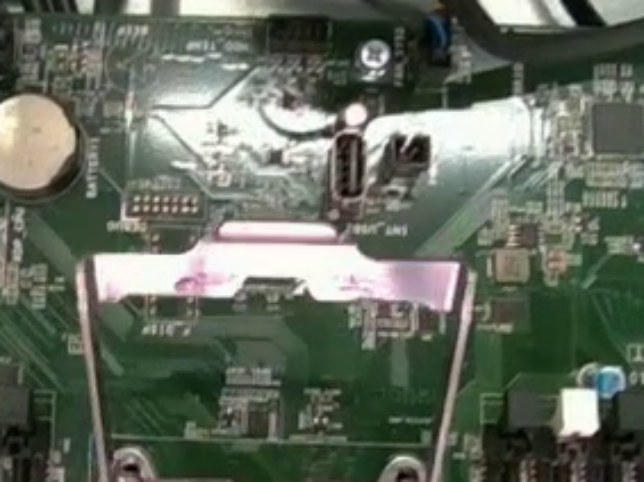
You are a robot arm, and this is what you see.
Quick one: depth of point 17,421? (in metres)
Approximately 0.159 m

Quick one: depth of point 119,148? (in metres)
Approximately 0.189 m

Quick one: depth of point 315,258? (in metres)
Approximately 0.136 m

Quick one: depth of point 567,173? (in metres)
Approximately 0.195 m

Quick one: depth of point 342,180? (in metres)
Approximately 0.182 m

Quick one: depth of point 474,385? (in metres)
Approximately 0.185 m

